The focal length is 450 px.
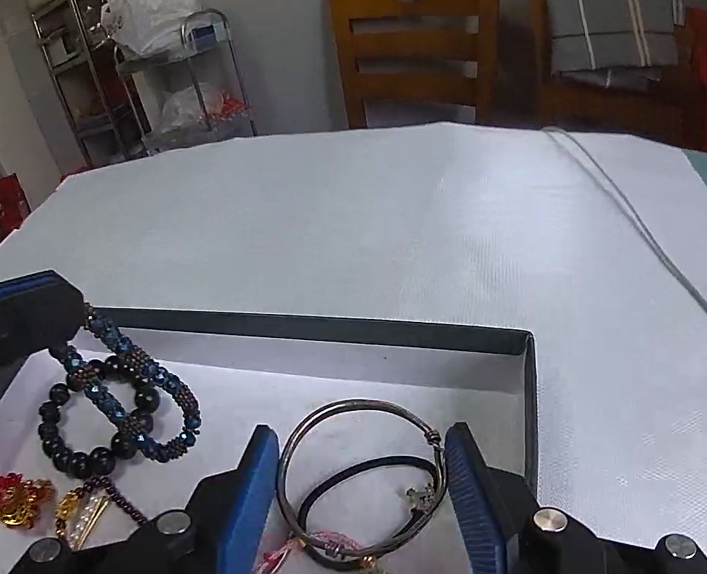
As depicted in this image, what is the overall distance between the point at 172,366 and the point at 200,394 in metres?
0.032

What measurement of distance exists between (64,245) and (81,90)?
2245 mm

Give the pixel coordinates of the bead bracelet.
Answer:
[87,427]

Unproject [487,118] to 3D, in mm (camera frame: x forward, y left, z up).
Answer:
(966, -309, 399)

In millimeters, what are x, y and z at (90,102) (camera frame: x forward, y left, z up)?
(2027, 1442, 1057)

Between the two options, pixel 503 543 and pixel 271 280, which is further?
pixel 271 280

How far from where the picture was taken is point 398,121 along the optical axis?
1.125 metres

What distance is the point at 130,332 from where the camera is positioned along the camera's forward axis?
0.777 ft

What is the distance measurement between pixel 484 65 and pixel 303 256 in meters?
0.831

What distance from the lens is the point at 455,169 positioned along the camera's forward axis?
36.2 centimetres

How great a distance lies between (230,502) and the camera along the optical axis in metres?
0.082

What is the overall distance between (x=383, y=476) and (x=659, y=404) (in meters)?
0.138

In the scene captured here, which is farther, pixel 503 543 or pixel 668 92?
pixel 668 92

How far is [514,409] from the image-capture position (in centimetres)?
18.6

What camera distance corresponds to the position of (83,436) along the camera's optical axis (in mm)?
211

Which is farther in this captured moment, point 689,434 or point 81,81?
point 81,81

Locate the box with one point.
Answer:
(524, 376)

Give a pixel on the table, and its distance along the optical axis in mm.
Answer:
(364, 215), 329 mm

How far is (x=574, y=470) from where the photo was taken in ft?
0.528

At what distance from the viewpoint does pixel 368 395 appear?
0.206 m
